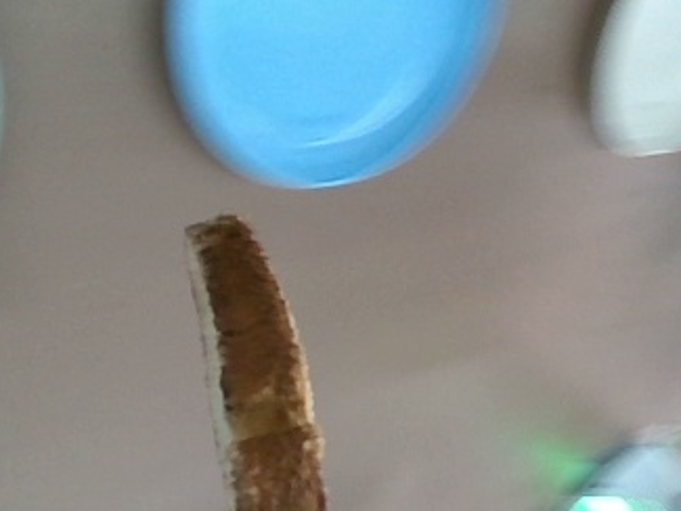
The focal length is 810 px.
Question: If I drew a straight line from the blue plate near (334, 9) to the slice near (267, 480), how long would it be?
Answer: That's roughly 40.1 cm.

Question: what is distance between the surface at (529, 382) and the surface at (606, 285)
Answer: About 12.3 cm apart.

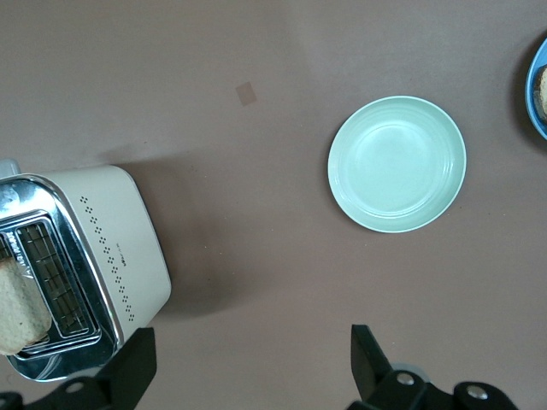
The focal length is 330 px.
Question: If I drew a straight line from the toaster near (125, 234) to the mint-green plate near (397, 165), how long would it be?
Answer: That's roughly 40.4 cm.

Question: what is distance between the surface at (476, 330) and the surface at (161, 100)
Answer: About 63.3 cm apart.

